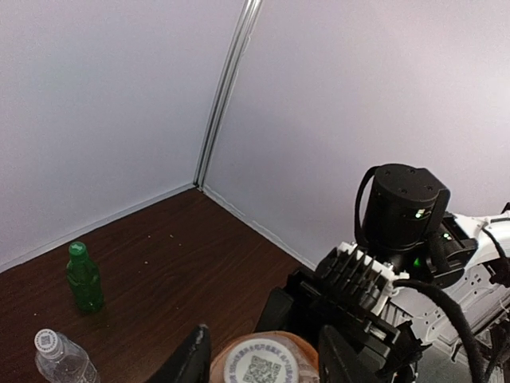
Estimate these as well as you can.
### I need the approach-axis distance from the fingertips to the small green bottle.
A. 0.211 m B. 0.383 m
A. 0.211 m

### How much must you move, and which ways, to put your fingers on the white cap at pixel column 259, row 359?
0.002 m to the left / 0.001 m down / 0.009 m back

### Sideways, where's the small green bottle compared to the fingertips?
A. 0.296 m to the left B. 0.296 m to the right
A. 0.296 m to the left

